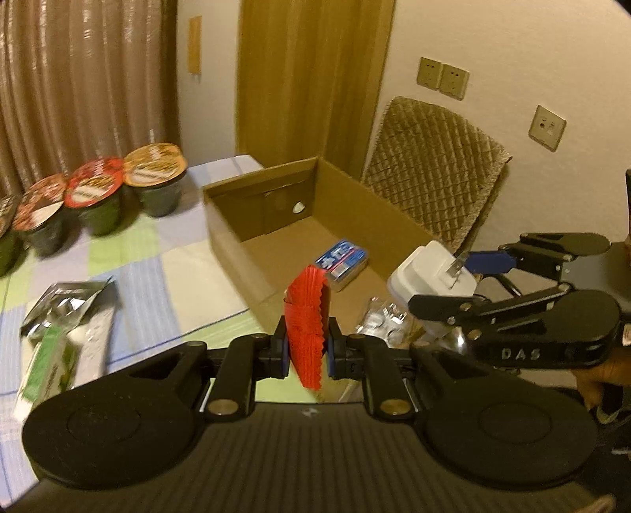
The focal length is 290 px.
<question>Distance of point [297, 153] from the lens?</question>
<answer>0.849 m</answer>
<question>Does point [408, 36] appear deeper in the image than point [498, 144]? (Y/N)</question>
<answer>Y</answer>
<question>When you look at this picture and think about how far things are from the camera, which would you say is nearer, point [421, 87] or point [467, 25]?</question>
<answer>point [467, 25]</answer>
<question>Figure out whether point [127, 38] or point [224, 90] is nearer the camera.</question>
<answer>point [224, 90]</answer>
